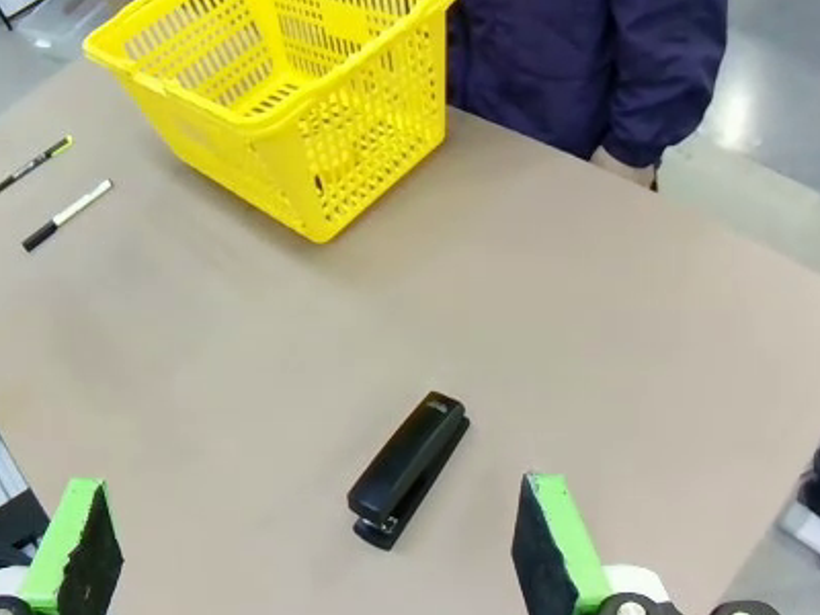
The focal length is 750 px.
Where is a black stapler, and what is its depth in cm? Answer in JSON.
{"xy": [384, 499], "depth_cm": 48.6}
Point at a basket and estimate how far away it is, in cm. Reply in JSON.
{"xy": [285, 64], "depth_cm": 93.2}
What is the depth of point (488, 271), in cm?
64.7
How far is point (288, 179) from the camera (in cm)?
64.3
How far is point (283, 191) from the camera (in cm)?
65.9
